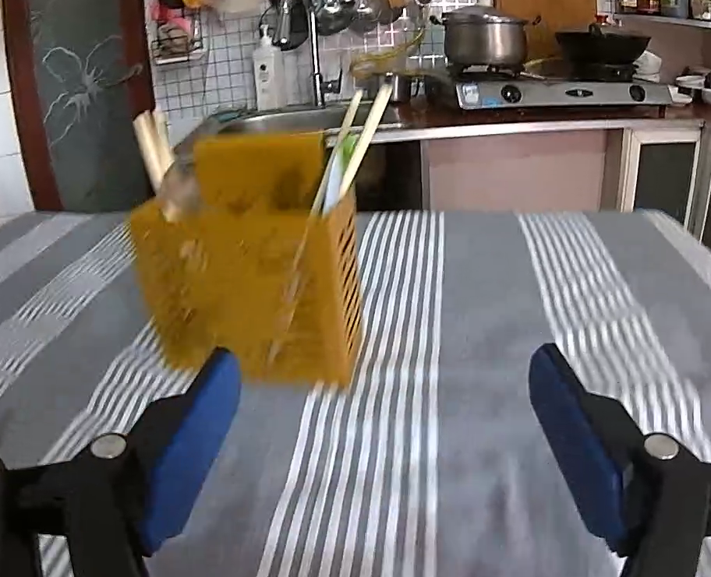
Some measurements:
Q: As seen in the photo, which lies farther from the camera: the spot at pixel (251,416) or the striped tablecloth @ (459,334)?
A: The striped tablecloth @ (459,334) is further away.
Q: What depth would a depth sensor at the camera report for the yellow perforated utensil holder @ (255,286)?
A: Looks like 0.31 m.
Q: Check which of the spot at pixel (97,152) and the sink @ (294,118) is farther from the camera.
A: The spot at pixel (97,152) is further.
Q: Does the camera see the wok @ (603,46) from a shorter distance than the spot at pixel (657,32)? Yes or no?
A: yes
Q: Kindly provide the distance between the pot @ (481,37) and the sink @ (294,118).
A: 0.58 m or so.
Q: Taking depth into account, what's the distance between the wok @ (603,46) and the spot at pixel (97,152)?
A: Roughly 1.77 m in a straight line.
